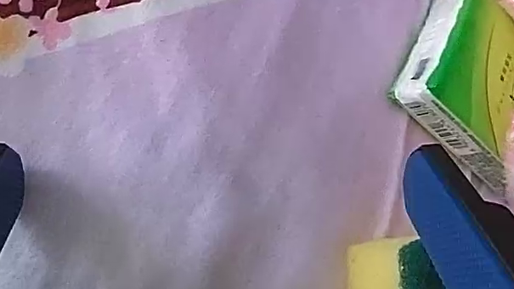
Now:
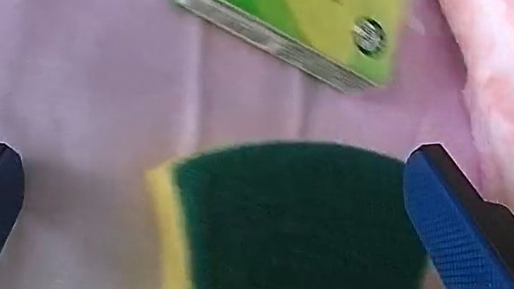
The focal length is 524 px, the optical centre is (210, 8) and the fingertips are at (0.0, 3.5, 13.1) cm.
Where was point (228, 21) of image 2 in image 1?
[435, 124]
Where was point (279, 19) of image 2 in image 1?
[482, 132]
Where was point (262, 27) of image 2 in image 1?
[466, 135]
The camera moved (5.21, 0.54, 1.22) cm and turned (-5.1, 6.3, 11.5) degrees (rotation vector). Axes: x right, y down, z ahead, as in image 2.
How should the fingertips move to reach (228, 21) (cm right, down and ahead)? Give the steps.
Same point in image 1: (435, 124)
Lens distortion: too large to triangulate
Estimated depth ≈ 14.4 cm
Right of the camera = (x - centre x) × depth / focal length = (228 - 210) × 14.4 / 524 = 0.5 cm
Down from the camera = (y - centre y) × depth / focal length = (21 - 8) × 14.4 / 524 = 0.4 cm
Offset = (right, down, depth) - fingertips = (0.5, 0.4, 14.4) - (0.0, 3.5, 13.1) = (0.5, -3.1, 1.3) cm
Between the fingers? no
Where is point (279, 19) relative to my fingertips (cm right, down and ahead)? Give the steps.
Same point in image 1: (482, 132)
Lens distortion: too large to triangulate
Estimated depth ≈ 13.7 cm
Right of the camera = (x - centre x) × depth / focal length = (279 - 210) × 13.7 / 524 = 1.8 cm
Down from the camera = (y - centre y) × depth / focal length = (19 - 8) × 13.7 / 524 = 0.3 cm
Offset = (right, down, depth) - fingertips = (1.8, 0.3, 13.7) - (0.0, 3.5, 13.1) = (1.8, -3.2, 0.6) cm
Between the fingers? no
